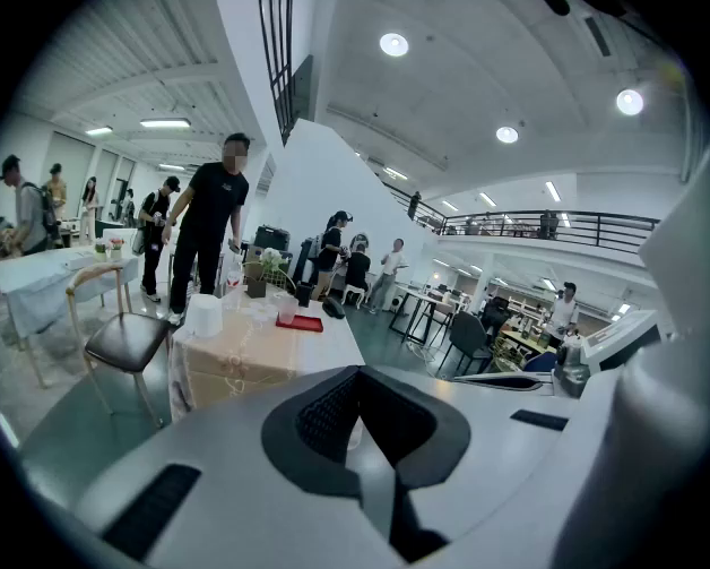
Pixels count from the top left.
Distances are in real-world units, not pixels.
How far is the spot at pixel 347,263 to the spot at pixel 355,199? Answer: approximately 1.44 m
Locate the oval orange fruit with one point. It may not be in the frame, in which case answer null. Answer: null
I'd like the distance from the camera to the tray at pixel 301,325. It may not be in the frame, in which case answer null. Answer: approximately 0.69 m
